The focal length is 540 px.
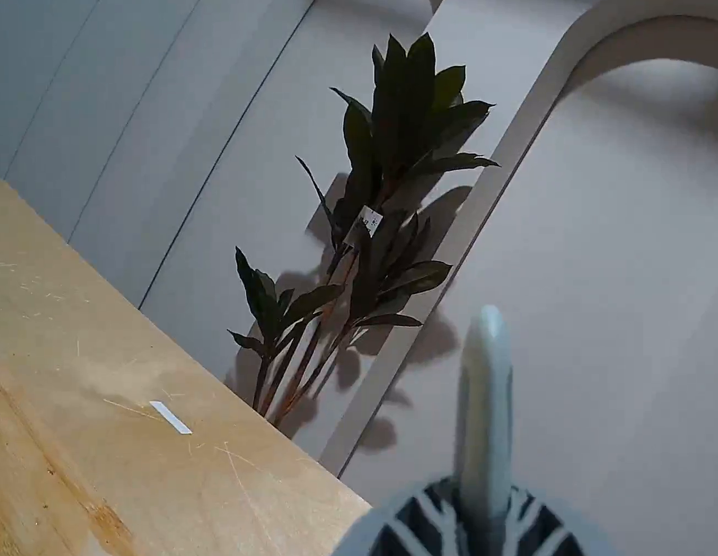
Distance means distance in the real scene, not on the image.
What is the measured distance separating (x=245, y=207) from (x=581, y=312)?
146.5 centimetres

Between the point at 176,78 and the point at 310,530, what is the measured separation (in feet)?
8.330

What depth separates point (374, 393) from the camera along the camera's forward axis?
181.6 cm

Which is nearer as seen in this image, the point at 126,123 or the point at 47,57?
the point at 47,57

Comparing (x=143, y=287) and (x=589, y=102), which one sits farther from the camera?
(x=143, y=287)

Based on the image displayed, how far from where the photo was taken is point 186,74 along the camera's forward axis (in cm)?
249.5

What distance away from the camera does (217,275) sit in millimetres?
2373

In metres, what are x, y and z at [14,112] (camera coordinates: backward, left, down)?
(-2.212, 1.396, -0.668)

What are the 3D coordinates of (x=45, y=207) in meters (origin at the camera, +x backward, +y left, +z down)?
(-2.488, 1.391, -0.317)

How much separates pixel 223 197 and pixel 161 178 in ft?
0.858

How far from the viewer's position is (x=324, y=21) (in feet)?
7.991

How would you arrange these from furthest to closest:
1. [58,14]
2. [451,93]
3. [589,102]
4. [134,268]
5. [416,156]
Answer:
1. [134,268]
2. [58,14]
3. [589,102]
4. [416,156]
5. [451,93]

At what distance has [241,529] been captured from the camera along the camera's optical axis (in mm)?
318

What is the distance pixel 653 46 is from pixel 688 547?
5.264ft

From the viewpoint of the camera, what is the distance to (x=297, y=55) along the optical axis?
2.464 meters

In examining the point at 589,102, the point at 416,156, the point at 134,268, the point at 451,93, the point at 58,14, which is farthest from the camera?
the point at 134,268

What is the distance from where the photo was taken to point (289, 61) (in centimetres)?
248.0

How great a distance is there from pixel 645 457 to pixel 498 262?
0.800 m

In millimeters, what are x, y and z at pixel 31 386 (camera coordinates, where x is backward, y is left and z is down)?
(-357, 215, 68)

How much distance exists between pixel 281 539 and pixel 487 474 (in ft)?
0.880

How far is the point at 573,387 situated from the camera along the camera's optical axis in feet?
5.087

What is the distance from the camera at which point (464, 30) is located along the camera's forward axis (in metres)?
1.832
